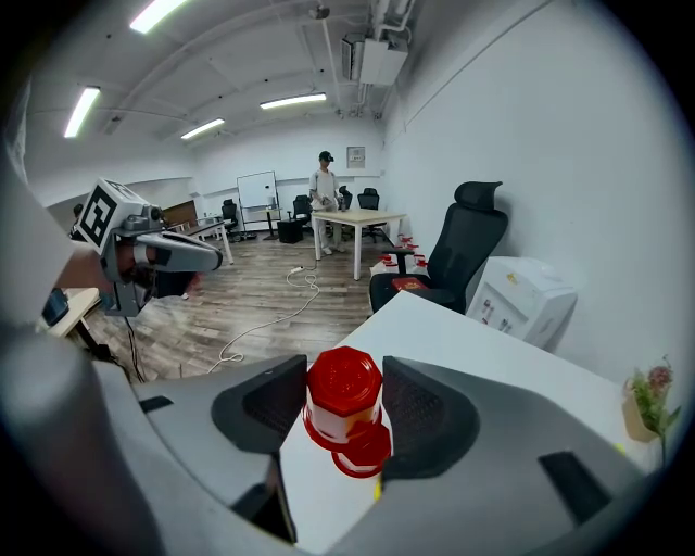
1. Along the viewing direction, how far away is the person at pixel (x=321, y=190)?
about 2.39m
2. Work out which of the upside-down red cup at pixel (x=342, y=395) and point (x=337, y=212) is closer to the camera.
the upside-down red cup at pixel (x=342, y=395)
3. Tell me which of point (x=388, y=176) and point (x=462, y=330) sits nearer to the lens.
point (x=462, y=330)
4. How much distance lies between the person at pixel (x=321, y=190) and point (x=337, y=212), point to point?
about 0.45m
5. Using depth, how far is the upside-down red cup at pixel (x=342, y=395) from point (x=462, y=330)?
about 0.37m
